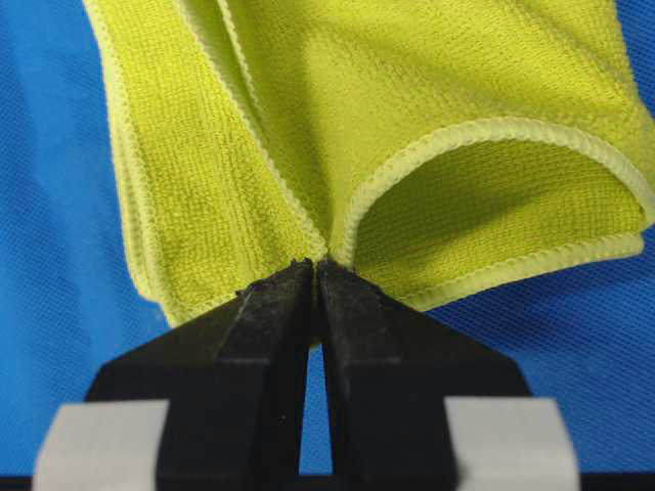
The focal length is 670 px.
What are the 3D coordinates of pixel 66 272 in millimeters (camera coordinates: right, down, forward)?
(-81, 6, 209)

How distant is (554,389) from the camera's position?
0.188 metres

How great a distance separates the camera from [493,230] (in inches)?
6.98

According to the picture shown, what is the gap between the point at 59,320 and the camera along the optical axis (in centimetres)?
20.8

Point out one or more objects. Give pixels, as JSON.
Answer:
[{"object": "yellow towel", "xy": [409, 114]}]

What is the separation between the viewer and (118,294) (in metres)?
0.206

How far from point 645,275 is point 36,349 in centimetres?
18.4

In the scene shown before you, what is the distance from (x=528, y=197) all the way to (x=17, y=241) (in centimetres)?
15.6

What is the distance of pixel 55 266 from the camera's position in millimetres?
209

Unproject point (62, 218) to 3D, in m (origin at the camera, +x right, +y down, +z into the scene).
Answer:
(-0.082, -0.012, 0.209)

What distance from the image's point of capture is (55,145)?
21.0cm

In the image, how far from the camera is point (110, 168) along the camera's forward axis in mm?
208

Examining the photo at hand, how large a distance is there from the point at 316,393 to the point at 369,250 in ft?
0.169

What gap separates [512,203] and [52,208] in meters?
0.140

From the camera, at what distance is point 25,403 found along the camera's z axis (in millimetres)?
210
